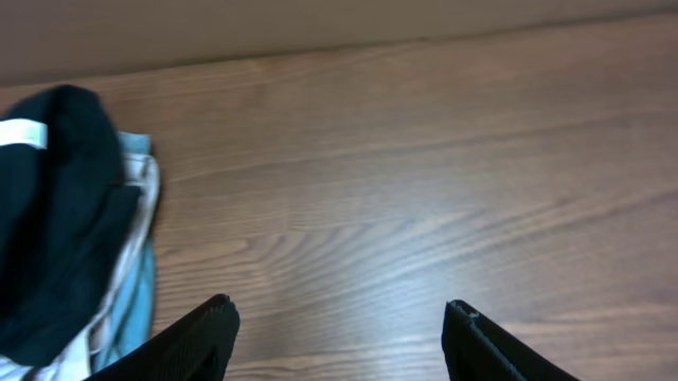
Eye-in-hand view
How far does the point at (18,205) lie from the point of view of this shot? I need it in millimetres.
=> 229 mm, roughly.
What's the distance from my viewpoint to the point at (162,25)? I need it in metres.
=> Estimated at 0.401 m.
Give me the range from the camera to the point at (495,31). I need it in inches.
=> About 19.0 in.
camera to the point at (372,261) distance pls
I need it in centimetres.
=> About 36.7 cm from the camera.
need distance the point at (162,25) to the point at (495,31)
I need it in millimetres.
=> ~438 mm
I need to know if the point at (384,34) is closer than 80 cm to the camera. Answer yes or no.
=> yes
